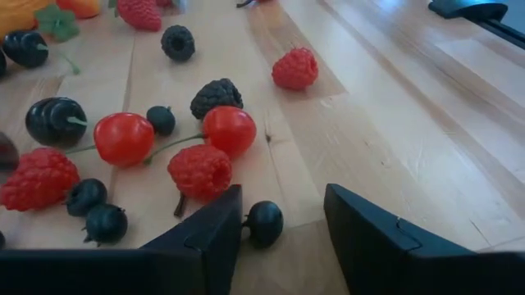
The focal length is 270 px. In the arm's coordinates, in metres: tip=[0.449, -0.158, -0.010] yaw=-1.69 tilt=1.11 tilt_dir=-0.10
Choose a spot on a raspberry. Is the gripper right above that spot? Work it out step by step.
Raspberry: at (198, 169)
Where the gripper would land: (288, 201)
Error right in the picture ≈ -0.035 m
Error up in the picture ≈ 0.003 m
Picture right, in the arm's axes = (cos(yaw), sin(yaw)) = (cos(-1.69), sin(-1.69)) = (-0.119, -0.993)
Picture up, in the arm's axes = (-sin(yaw), cos(yaw)) = (0.993, -0.119)
Move = error right × picture right + error up × picture up = -0.035 × (-0.119, -0.993) + 0.003 × (0.993, -0.119) = (0.007, 0.034) m
New position = tip + move = (0.449, -0.158) + (0.007, 0.034) = (0.456, -0.124) m
Distance to move = √(0.007² + 0.034²) = 0.035 m
Lined up (within 0.02 m)? 0.035 ≥ 0.02, so no
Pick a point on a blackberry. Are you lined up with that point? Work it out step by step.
Blackberry: at (217, 95)
Where the gripper would land: (288, 201)
Error right in the picture ≈ -0.032 m
Error up in the picture ≈ 0.049 m
Picture right, in the arm's axes = (cos(yaw), sin(yaw)) = (cos(-1.69), sin(-1.69)) = (-0.119, -0.993)
Picture up, in the arm's axes = (-sin(yaw), cos(yaw)) = (0.993, -0.119)
Move = error right × picture right + error up × picture up = -0.032 × (-0.119, -0.993) + 0.049 × (0.993, -0.119) = (0.052, 0.026) m
New position = tip + move = (0.449, -0.158) + (0.052, 0.026) = (0.501, -0.132) m
Distance to move = √(0.052² + 0.026²) = 0.058 m
Lined up (within 0.02 m)? 0.058 ≥ 0.02, so no
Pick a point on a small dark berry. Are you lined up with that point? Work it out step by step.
Small dark berry: at (264, 221)
Where the gripper would land: (288, 201)
Error right in the picture ≈ -0.009 m
Error up in the picture ≈ -0.014 m
Picture right, in the arm's axes = (cos(yaw), sin(yaw)) = (cos(-1.69), sin(-1.69)) = (-0.119, -0.993)
Picture up, in the arm's axes = (-sin(yaw), cos(yaw)) = (0.993, -0.119)
Move = error right × picture right + error up × picture up = -0.009 × (-0.119, -0.993) + (-0.014) × (0.993, -0.119) = (-0.013, 0.011) m
New position = tip + move = (0.449, -0.158) + (-0.013, 0.011) = (0.436, -0.147) m
Distance to move = √((-0.013)² + 0.011²) = 0.017 m
Lined up (within 0.02 m)? 0.017 < 0.02, so yes
